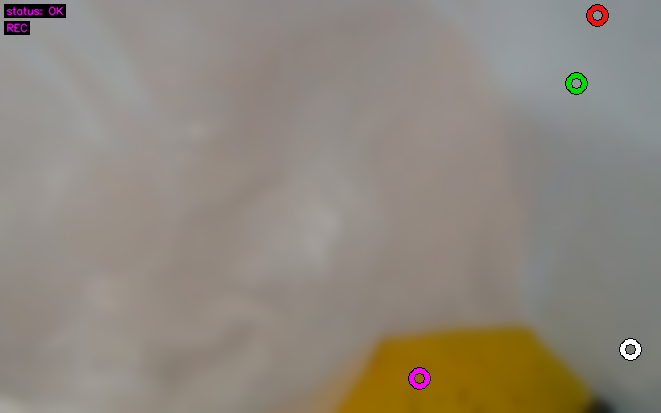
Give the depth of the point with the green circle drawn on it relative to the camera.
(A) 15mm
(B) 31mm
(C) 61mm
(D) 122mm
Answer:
D
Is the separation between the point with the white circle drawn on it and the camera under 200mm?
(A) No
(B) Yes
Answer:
B
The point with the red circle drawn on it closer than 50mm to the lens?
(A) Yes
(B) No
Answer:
B
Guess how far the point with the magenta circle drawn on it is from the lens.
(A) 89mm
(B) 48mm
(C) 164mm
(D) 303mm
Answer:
A
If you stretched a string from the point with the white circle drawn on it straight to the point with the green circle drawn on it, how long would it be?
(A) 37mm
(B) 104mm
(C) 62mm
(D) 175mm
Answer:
C
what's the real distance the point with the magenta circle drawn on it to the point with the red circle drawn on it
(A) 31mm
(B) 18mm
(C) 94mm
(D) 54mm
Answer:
C
